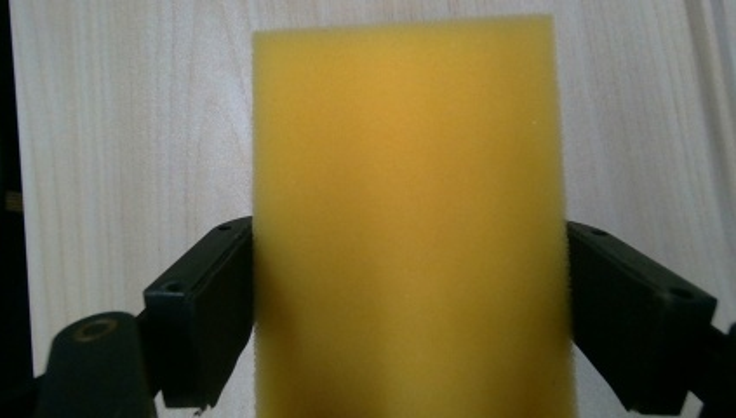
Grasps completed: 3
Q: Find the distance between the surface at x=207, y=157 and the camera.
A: 4.8 inches
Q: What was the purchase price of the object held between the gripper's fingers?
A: The price of the object cannot be determined from the photo.
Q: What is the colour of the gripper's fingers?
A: The gripper's fingers are black.
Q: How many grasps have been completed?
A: 3 grasps
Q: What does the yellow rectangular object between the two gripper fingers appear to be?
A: It appears to be a sponge or a block of foam.
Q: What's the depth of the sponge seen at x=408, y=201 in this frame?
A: 2.8 inches
